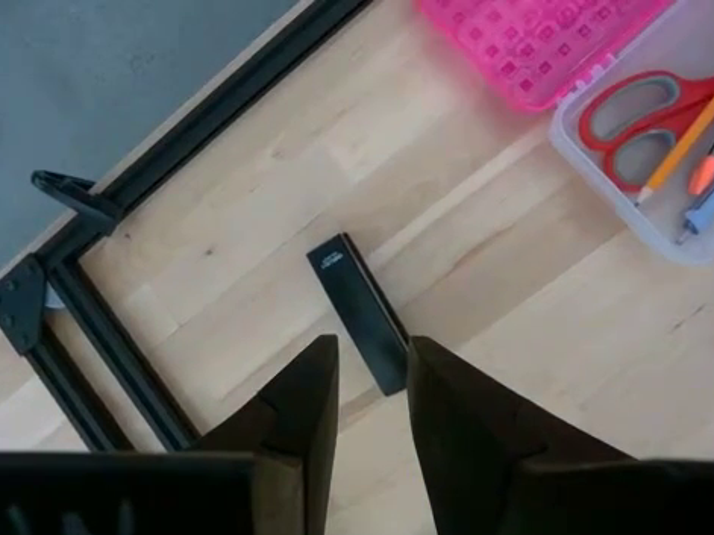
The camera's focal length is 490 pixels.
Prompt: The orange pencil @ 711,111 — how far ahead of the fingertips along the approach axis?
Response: Close to 24.3 centimetres.

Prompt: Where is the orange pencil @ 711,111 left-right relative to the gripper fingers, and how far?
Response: Roughly 24.2 centimetres right.

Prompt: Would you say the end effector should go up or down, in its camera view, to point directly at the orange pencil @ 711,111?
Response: Up in the wrist-cam view.

